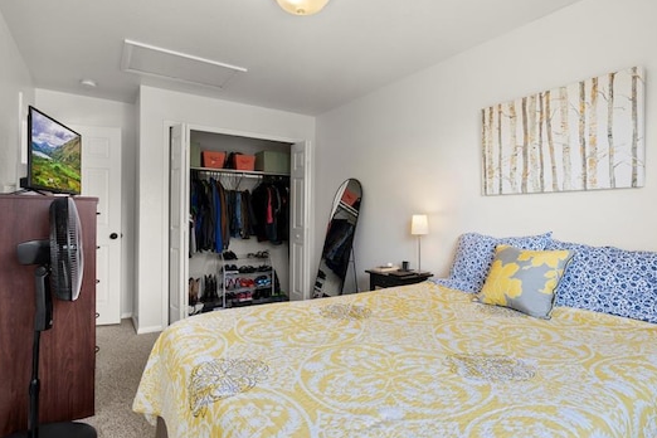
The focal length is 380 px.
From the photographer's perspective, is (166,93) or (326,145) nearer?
(166,93)

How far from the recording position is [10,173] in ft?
9.25

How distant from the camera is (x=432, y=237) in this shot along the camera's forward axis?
3.22 metres

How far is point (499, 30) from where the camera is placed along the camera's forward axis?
260 cm

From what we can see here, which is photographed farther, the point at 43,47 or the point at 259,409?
the point at 43,47

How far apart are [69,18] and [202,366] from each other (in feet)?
8.36

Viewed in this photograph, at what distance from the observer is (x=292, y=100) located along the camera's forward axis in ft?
13.9

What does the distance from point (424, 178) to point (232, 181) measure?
2645mm

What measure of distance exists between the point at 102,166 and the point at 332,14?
3185 mm

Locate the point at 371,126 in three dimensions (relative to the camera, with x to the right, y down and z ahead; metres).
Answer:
(0.46, -0.97, 3.95)

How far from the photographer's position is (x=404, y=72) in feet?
11.1

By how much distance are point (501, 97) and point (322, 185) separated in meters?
2.52

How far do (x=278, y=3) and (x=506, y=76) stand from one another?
1640mm

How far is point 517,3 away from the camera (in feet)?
7.40

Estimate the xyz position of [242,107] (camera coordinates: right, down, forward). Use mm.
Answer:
(-986, -1285, 4402)

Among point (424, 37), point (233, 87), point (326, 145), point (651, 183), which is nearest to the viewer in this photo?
point (651, 183)

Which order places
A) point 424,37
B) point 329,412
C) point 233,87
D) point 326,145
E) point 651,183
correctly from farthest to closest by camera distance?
1. point 326,145
2. point 233,87
3. point 424,37
4. point 651,183
5. point 329,412

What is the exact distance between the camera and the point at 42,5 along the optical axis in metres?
2.38

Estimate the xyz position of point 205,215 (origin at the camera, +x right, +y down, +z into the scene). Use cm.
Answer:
(-139, -4, 439)

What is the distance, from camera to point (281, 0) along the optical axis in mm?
2074

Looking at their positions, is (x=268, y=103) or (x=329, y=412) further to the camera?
(x=268, y=103)

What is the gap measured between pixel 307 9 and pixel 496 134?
5.05 ft

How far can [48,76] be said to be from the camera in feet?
11.8
